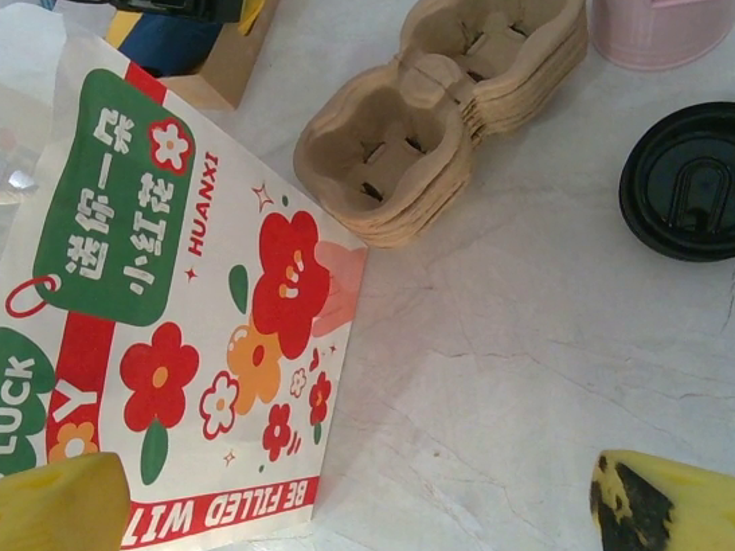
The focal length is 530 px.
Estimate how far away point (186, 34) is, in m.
0.522
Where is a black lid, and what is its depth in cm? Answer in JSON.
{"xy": [703, 178], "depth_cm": 31.4}
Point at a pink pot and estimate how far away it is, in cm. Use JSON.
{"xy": [665, 10], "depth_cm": 32.0}
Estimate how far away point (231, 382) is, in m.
0.271
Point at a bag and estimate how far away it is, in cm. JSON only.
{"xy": [165, 305], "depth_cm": 22.8}
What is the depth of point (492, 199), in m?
0.393
